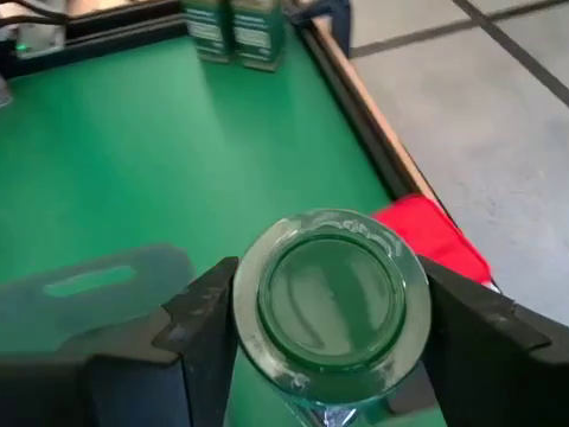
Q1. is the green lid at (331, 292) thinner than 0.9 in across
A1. nope

